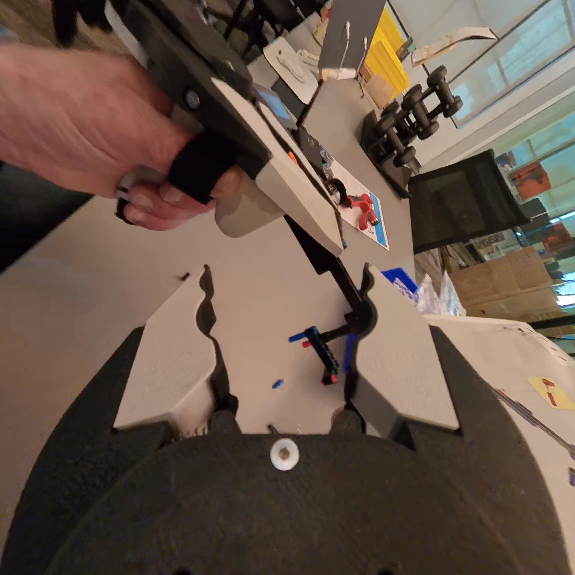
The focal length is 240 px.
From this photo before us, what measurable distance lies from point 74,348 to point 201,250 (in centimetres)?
16.1

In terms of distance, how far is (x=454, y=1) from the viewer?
3109 mm

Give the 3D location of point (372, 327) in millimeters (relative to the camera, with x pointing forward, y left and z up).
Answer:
(89, -31, -15)

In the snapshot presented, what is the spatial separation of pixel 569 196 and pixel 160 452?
660.5 cm

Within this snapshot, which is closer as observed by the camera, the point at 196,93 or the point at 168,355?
the point at 168,355

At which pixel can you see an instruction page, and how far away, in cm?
(513, 373), 28.3 cm

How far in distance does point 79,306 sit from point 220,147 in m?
0.199

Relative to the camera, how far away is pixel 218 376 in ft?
0.233

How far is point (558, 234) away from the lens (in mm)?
4450

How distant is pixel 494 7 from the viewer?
10.088 ft

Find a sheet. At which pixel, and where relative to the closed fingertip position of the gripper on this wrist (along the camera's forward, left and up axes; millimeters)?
[354, 187], offset (586, -204, 292)

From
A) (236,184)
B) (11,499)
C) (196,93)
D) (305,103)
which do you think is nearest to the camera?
(196,93)

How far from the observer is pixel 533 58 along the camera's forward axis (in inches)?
132.07

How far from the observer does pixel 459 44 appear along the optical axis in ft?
11.092

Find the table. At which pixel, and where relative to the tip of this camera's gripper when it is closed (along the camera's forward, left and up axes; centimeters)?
[264, 295], offset (20.2, 3.4, -2.7)

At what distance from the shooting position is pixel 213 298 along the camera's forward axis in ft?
0.987

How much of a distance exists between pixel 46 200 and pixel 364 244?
610 millimetres

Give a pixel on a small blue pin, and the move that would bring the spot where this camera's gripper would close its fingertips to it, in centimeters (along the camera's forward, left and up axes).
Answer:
[277,383], offset (16.2, 1.3, -14.0)

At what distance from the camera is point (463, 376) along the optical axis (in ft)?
0.229

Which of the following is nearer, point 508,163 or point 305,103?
point 305,103

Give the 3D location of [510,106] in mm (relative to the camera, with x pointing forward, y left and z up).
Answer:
(3725, -3438, 2800)
